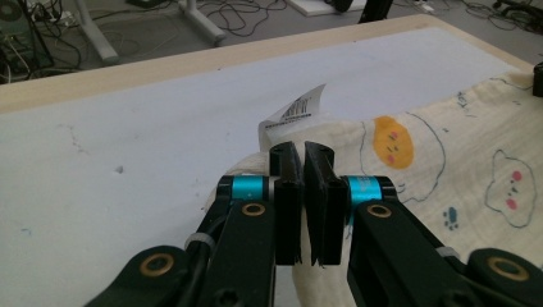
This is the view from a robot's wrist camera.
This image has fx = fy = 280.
Q: Compute the depth of the surface at (x=162, y=37) in camera coordinates. Tell me briefly.
A: 159.2 cm.
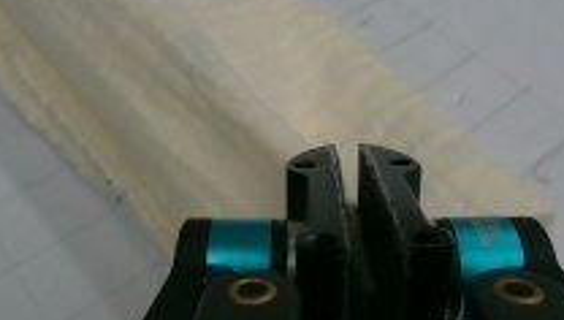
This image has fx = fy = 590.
Q: Compute the depth of the towel near (x=161, y=42) in camera coordinates. Tell me briefly.
A: 12.9 cm.
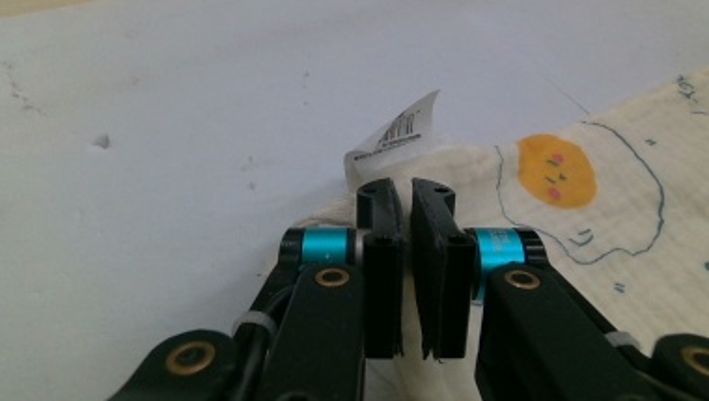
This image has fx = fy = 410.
Q: Compute the depth of the white label near (x=392, y=138) in camera coordinates. Tell me briefly.
A: 13.8 cm.
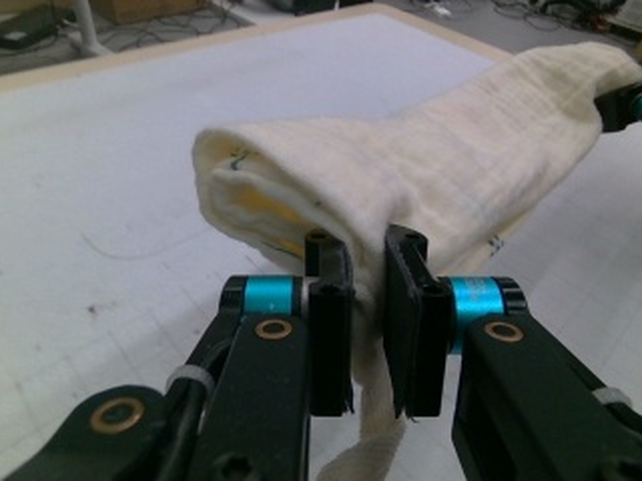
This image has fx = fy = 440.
Q: Compute the depth of the cloth near (x=416, y=171) in camera coordinates. Tell me briefly.
A: 16.3 cm.
